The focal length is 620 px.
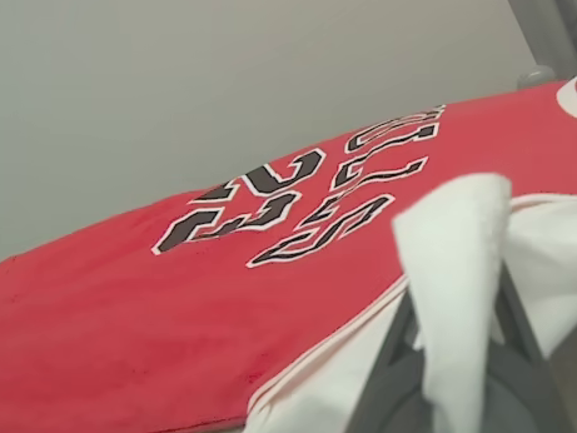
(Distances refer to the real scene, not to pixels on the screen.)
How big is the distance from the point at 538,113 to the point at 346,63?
15.86 inches

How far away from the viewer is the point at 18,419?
0.265 m

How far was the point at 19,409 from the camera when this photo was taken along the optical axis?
26.8 cm

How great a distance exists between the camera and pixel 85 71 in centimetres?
73.2

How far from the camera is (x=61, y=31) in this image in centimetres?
70.4

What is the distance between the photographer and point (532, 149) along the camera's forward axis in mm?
198

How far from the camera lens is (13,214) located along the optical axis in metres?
0.960

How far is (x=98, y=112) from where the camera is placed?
2.513 ft

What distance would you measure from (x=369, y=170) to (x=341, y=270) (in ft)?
0.182

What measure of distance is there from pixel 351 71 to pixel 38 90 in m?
0.372

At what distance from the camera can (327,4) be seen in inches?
22.32

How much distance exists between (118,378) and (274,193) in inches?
3.88

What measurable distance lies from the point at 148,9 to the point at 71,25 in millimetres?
95

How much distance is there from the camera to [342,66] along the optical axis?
0.605m

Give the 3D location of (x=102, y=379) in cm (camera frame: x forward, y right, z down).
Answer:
(25.7, -6.8, 6.1)

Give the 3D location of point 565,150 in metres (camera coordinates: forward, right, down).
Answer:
(0.187, 0.088, -0.022)

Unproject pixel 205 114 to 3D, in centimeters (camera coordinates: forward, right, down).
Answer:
(71.0, -8.5, -11.1)

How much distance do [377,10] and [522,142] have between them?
0.381m
